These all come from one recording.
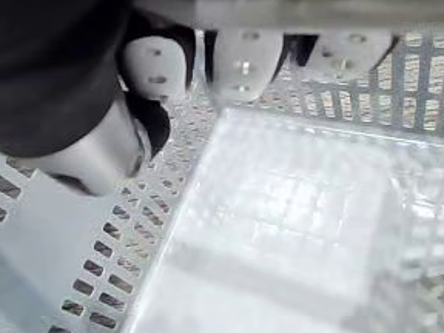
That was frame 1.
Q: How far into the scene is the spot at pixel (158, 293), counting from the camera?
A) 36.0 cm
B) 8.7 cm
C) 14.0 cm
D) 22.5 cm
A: A
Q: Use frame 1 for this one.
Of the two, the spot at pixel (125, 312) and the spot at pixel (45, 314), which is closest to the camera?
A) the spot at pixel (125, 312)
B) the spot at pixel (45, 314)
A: B
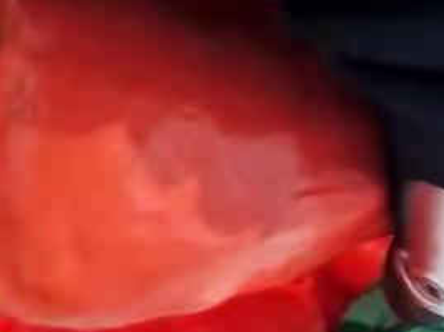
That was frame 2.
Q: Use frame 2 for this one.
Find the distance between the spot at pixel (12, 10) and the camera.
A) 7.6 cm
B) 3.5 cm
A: A
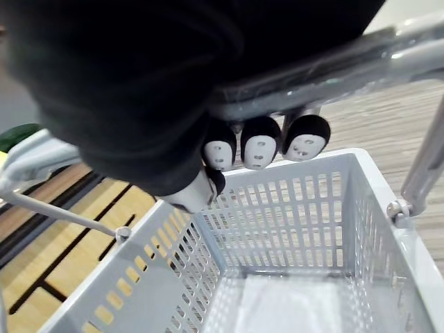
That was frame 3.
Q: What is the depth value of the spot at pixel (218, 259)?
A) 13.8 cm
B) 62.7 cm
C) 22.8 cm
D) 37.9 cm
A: D
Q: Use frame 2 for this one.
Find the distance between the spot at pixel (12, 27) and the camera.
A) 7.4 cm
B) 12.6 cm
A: A
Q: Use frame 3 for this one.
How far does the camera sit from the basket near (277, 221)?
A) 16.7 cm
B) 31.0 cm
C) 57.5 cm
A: B
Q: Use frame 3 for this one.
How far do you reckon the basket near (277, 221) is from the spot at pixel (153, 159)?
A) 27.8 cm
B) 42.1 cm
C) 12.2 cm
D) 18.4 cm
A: A
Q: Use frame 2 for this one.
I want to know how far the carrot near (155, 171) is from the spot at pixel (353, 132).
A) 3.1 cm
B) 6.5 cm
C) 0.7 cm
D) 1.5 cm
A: A
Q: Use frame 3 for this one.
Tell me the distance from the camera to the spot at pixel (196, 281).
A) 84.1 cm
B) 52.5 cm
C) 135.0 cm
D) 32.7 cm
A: D
